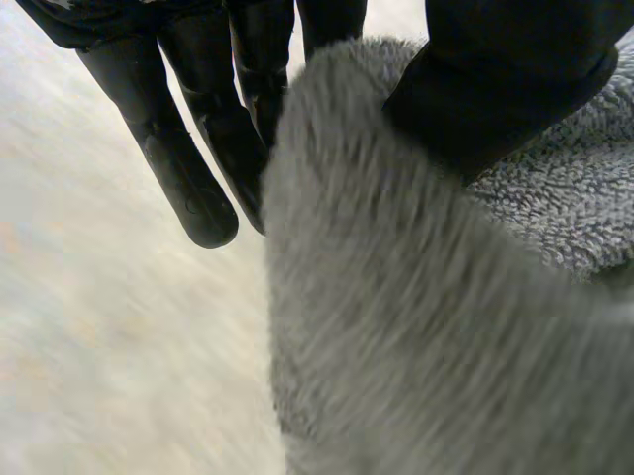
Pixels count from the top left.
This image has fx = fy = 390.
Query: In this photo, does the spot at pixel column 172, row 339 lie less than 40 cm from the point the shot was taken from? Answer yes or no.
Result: no
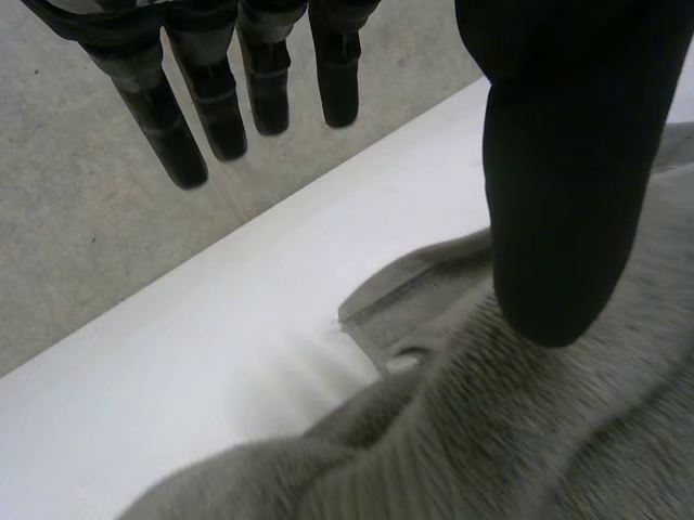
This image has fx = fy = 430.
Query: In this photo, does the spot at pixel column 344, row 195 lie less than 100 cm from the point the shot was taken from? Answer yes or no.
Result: yes
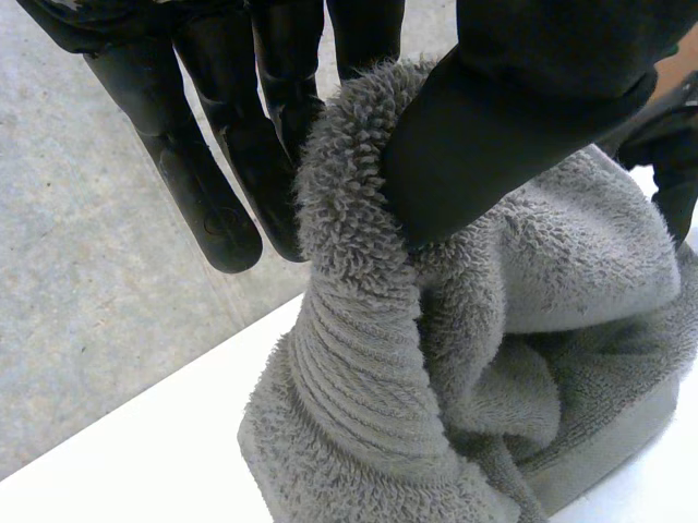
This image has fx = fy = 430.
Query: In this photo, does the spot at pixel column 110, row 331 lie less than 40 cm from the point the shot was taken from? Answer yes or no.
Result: no
